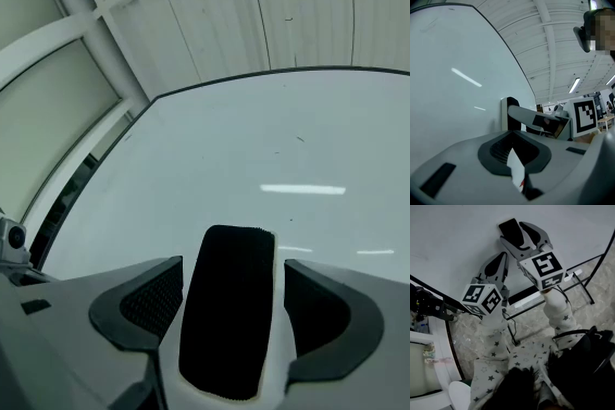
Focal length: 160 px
The camera is separated from the spot at (143, 284) by 7.3 cm.
Seen from the camera, the spot at (151, 299) lies at a depth of 7.9 cm.
Judging by eye, the spot at (115, 273) is 8.1 cm from the camera.
The camera sees the spot at (158, 290) at a depth of 8.4 cm.
The spot at (158, 298) is at a depth of 8.4 cm.
The real-world distance between the spot at (151, 284) and the spot at (151, 299) is approximately 0.9 cm.
